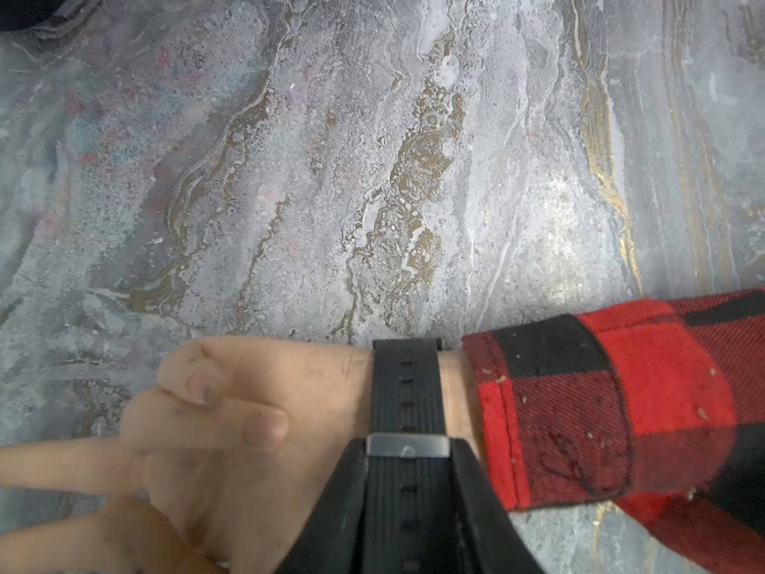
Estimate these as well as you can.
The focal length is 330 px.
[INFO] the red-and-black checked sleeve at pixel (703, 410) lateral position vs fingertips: 9 centimetres right
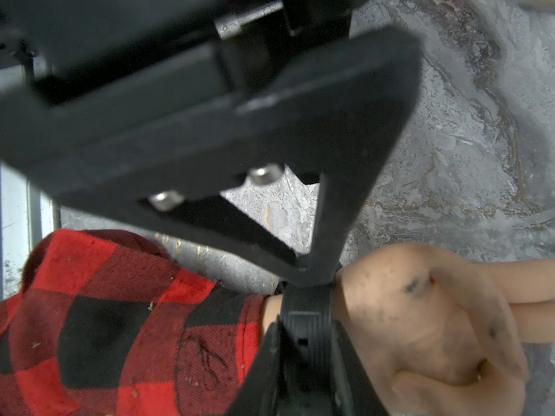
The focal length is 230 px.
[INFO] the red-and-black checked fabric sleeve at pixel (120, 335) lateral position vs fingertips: 11 centimetres left
